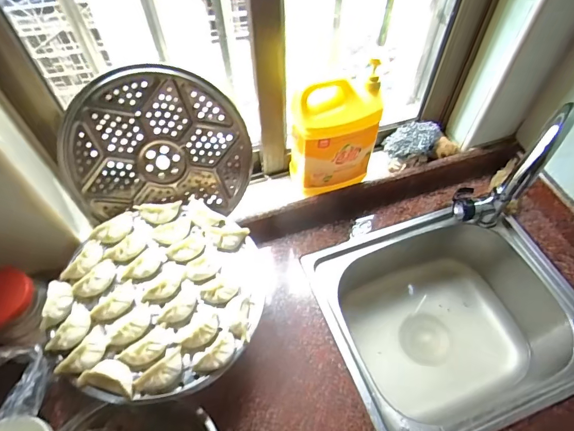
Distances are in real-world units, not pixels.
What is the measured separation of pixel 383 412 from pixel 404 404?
0.233 m

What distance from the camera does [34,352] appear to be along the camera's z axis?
0.554 metres

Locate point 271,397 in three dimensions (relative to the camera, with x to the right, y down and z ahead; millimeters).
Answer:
(-24, 286, 590)

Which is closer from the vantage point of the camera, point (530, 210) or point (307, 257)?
point (307, 257)

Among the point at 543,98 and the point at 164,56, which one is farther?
the point at 543,98

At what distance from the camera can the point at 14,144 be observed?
51.3 centimetres

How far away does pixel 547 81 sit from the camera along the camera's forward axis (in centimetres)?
71.6

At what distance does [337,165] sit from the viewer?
69.8 cm

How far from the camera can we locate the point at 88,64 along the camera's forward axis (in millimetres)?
606

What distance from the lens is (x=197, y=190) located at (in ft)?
2.264

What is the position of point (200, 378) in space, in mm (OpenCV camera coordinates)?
(-114, 215, 499)

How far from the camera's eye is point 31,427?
545mm

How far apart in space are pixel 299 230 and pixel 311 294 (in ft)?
0.456

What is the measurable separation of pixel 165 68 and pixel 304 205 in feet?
1.087

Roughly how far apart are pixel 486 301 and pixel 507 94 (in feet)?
1.374

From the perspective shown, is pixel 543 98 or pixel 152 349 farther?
pixel 543 98

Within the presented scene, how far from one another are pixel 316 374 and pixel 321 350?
41 millimetres

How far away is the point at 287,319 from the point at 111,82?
463mm

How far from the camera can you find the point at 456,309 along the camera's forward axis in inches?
32.36

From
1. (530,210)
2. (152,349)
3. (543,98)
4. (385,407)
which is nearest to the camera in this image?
(152,349)

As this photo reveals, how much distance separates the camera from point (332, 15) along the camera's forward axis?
28.60 inches

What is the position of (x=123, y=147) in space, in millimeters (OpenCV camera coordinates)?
(-259, -107, 623)

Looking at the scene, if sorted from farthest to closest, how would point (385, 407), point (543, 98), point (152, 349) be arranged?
point (543, 98)
point (385, 407)
point (152, 349)
